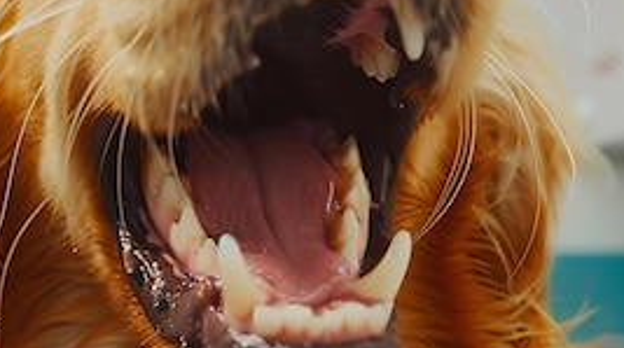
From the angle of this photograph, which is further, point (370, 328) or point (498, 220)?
point (498, 220)

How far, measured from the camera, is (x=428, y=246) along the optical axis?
2.87 feet

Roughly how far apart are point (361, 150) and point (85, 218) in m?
0.22

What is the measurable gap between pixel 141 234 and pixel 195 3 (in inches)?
9.2

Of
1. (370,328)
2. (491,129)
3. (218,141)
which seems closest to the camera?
(370,328)

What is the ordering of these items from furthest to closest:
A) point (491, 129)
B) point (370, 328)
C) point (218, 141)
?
point (491, 129) → point (218, 141) → point (370, 328)

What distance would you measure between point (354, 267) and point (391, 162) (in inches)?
4.0

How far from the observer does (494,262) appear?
0.89 m

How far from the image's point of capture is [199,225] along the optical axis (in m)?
0.71

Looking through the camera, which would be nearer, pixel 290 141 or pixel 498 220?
pixel 290 141

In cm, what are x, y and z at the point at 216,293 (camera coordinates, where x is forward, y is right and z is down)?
(65, -6, 7)

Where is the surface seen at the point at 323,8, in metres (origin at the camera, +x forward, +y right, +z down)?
(0.61, 0.01, -0.10)

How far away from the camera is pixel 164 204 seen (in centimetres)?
75

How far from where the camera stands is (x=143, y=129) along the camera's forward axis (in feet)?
2.10

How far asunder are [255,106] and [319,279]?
0.15 meters

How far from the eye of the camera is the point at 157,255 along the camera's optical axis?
74 centimetres

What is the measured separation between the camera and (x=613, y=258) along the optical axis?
346cm

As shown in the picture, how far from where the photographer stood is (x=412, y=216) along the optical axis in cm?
84

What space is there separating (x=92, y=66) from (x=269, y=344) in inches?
10.2

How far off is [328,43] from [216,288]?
17cm

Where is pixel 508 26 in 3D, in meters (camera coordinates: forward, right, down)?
(0.82, 0.16, -0.12)

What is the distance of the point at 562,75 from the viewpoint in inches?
37.0
